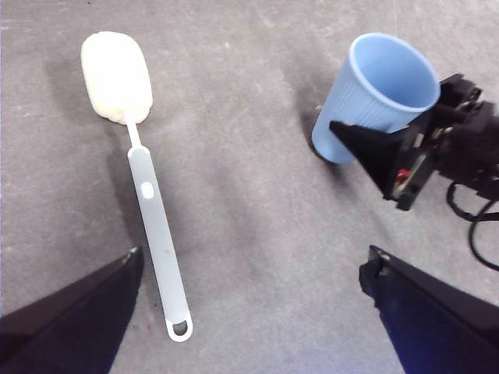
Q1. Wider than 4.1 cm? I mean the handle. Reply YES or NO.
A1. NO

Q2. From where the camera stands, is the cup or the handle closer?
A2. The handle is closer.

Q3. Tell me how long the handle is, end to end.
A3. Estimated 16.7 cm.

Q4. Next, the distance between the cup at (385,85) and the handle at (175,309).
A4. 28.6 cm or so.

